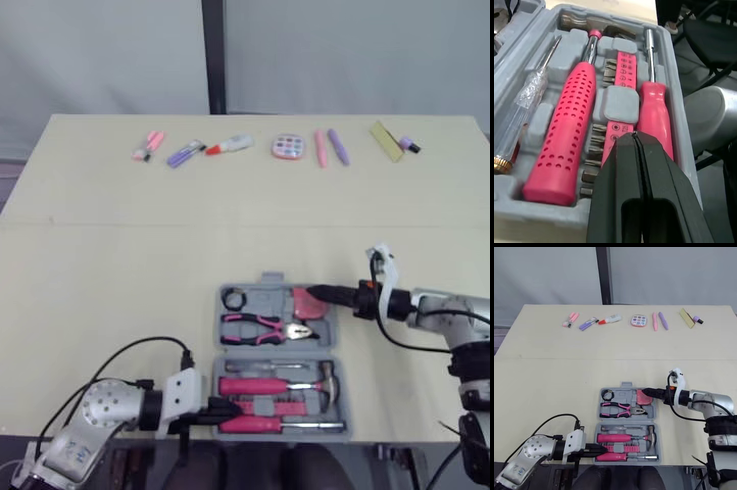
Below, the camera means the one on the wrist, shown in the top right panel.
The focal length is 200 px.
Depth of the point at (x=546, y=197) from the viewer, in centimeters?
8.8 cm
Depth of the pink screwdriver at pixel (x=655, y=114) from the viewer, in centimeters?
12.7 cm
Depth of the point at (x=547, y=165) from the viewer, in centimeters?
9.7 cm
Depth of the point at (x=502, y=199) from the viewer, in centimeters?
8.6 cm
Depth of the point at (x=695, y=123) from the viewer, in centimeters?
26.9 cm
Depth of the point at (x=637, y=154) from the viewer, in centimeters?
7.1 cm
